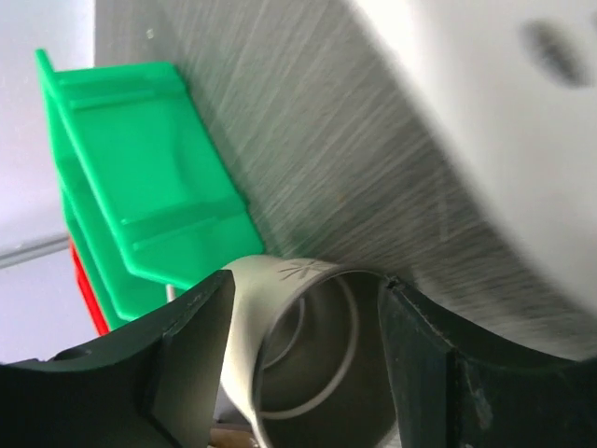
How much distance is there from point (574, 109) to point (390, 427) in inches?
5.53

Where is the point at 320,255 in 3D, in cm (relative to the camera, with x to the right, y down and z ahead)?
(1.1, 1.6, 20.7)

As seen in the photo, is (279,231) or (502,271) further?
(279,231)

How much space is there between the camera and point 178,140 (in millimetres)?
253

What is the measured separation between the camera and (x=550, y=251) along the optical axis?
0.11m

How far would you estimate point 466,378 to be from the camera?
0.207 ft

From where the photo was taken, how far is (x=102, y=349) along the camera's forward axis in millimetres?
75

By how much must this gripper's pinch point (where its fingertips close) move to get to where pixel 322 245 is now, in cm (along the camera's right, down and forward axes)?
(1.0, -0.9, 5.3)

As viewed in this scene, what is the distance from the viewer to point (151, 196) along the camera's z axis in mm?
226

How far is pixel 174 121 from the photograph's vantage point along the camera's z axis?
25.8cm

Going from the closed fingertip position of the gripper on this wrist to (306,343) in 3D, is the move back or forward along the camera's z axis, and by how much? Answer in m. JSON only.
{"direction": "forward", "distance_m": 0.049}

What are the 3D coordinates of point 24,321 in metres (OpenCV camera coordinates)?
(-0.563, 0.201, 0.838)

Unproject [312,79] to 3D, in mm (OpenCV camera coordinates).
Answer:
(6, -60, 170)

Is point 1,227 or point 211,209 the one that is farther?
point 1,227

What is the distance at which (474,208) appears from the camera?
0.13m

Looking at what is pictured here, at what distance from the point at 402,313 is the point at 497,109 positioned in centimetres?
6.3

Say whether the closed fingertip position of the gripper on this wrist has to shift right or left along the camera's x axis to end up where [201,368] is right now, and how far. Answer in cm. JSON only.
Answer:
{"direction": "left", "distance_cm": 2.7}

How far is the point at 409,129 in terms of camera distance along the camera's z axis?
138 millimetres

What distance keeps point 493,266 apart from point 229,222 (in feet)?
0.52

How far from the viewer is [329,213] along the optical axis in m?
0.19

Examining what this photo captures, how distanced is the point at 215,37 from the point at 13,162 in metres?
0.51

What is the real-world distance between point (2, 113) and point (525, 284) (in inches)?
22.62

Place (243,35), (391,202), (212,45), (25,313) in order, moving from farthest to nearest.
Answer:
(25,313) → (212,45) → (243,35) → (391,202)

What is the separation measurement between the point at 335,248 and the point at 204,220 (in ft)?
0.26

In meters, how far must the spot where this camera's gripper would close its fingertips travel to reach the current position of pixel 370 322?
0.05

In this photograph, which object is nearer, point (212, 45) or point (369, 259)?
point (369, 259)

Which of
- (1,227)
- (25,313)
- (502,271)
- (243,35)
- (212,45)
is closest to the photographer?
(502,271)
